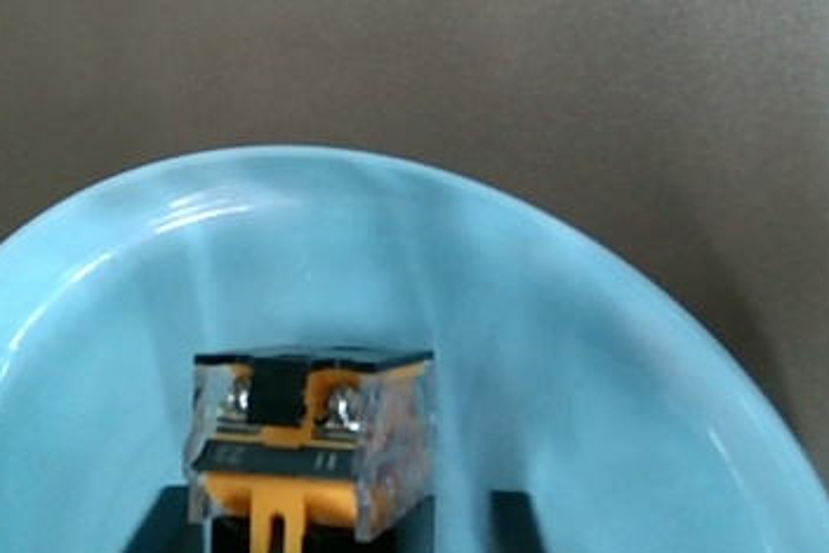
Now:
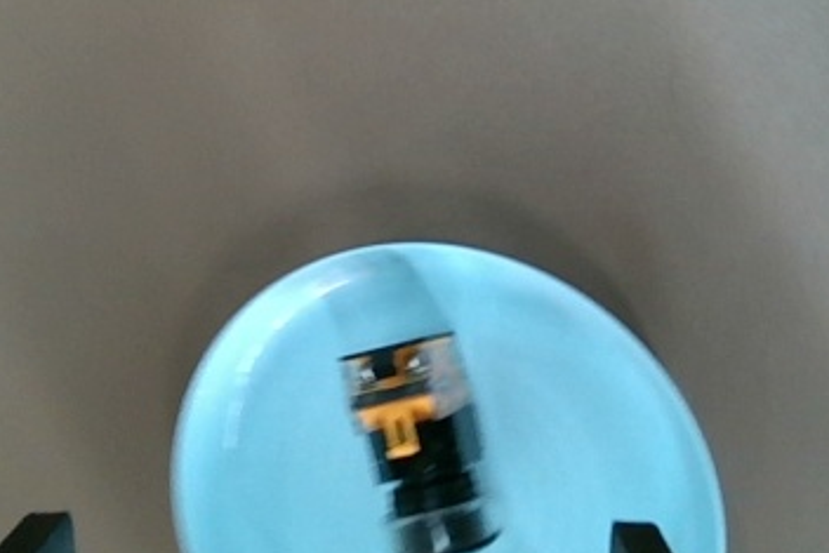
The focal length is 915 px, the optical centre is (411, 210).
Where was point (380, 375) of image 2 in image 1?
[264, 416]
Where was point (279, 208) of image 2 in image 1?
[162, 34]
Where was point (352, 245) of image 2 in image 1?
[278, 138]
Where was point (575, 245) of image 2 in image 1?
[715, 246]
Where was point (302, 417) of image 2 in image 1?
[111, 428]
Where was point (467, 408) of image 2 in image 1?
[422, 507]
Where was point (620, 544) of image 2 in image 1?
on the gripper
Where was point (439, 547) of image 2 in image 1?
out of view
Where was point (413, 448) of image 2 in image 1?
out of view
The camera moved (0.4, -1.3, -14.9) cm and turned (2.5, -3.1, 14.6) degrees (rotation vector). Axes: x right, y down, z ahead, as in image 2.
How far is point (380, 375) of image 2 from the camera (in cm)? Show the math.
Same point in image 1: (264, 416)
Lens distortion: small
With the camera's turn undone = (264, 416) rotated by (-2.5, 3.1, -14.6) degrees = (374, 481)
Disparity in y = 481 - 375 = 106 px
Pixels from centre = 481 - 210 = 271 px
Depth = (focal length · move down - pixels from centre · move ahead) / disparity = (915 · (-1.3) - 271 · (-14.9)) / 106 = (-1189.5 - (-4037.9)) / 106 = 2848.4 / 106 = 26.9 cm
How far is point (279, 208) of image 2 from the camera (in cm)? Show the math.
Same point in image 1: (162, 34)
Lens distortion: small
With the camera's turn undone = (162, 34) rotated by (-2.5, 3.1, -14.6) degrees = (185, 138)
Disparity in x = 185 - 279 = -94 px
Pixels from centre = 185 - 411 = -226 px
Depth = (focal length · move right - pixels from centre · move ahead) / disparity = (915 · 0.4 - (-226) · (-14.9)) / (-94) = (366 - 3367.4) / (-94) = -3001.4 / (-94) = 31.9 cm
